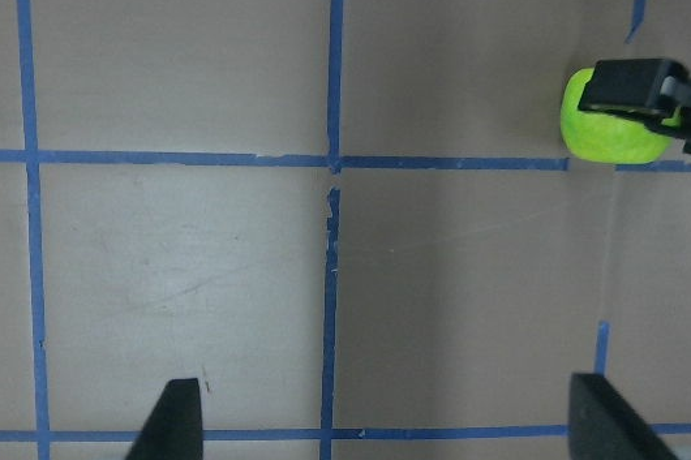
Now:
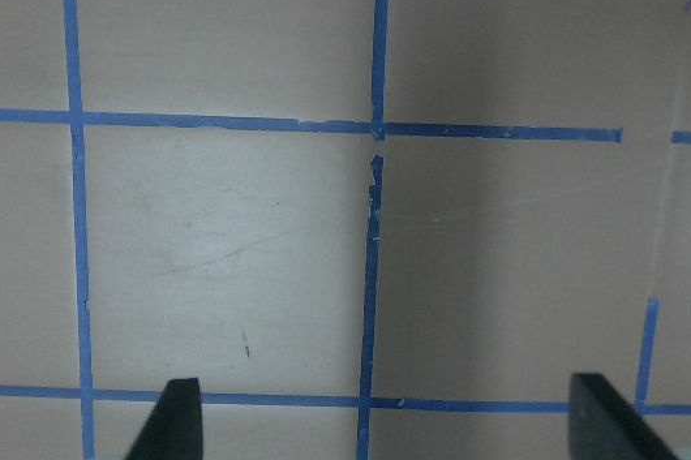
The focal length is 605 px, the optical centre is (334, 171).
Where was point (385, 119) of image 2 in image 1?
[341, 152]
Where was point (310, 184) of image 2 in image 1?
[269, 218]
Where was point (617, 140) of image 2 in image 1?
[564, 168]
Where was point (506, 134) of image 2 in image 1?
[458, 165]
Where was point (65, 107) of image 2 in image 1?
[21, 146]
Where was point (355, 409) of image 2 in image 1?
[316, 441]
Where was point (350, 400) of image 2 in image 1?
[311, 432]
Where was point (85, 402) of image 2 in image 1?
[42, 444]
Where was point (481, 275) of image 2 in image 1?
[439, 303]
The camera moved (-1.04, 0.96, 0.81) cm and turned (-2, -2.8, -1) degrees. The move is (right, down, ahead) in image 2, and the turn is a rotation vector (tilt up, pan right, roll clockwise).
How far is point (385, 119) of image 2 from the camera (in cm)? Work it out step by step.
Same point in image 1: (341, 152)
Lens distortion: small
With the camera's turn undone = (341, 152) rotated by (2, 2.8, 1) degrees = (371, 131)
Shift in x = 371 - 385 = -14 px
Pixels from centre = 371 - 334 = 37 px
Depth = (focal length · move right - pixels from centre · move ahead) / shift = (605 · (-1.04) - 37 · 0.81) / (-14) = (-629.2 - 29.97) / (-14) = -659.17 / (-14) = 47.1 cm
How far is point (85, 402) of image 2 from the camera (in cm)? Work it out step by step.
Same point in image 1: (42, 444)
Lens distortion: small
With the camera's turn undone = (42, 444) rotated by (2, 2.8, 1) degrees = (77, 409)
Shift in x = 77 - 85 = -8 px, too small to triangulate
Depth ≈ 52.4 cm
